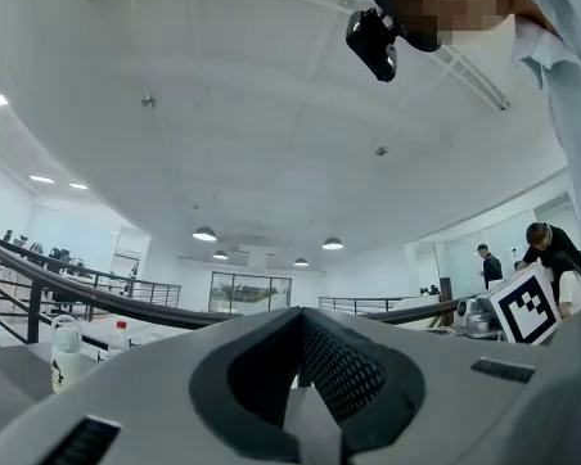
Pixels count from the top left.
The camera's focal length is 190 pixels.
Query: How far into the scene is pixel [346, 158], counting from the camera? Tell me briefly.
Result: Approximately 11.4 ft.
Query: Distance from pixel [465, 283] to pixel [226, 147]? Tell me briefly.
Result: My estimate is 21.3 ft.
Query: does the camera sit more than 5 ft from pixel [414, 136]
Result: yep
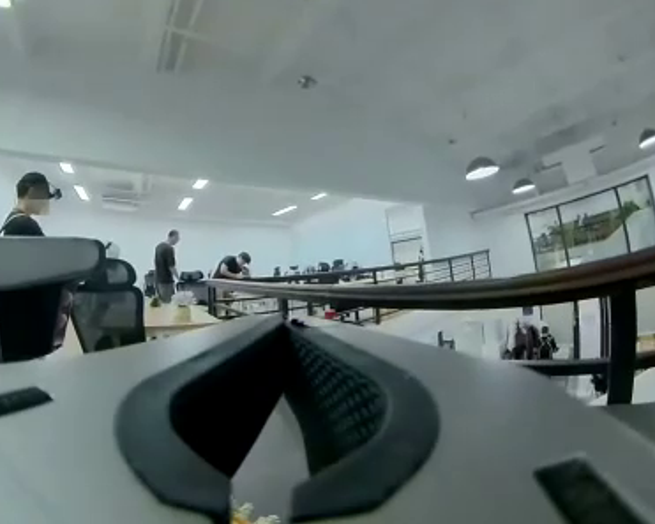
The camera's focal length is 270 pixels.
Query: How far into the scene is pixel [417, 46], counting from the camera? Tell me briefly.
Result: Approximately 8.5 ft.
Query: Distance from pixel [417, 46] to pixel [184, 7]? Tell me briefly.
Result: My estimate is 9.1 ft.
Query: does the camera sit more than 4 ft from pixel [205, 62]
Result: yep
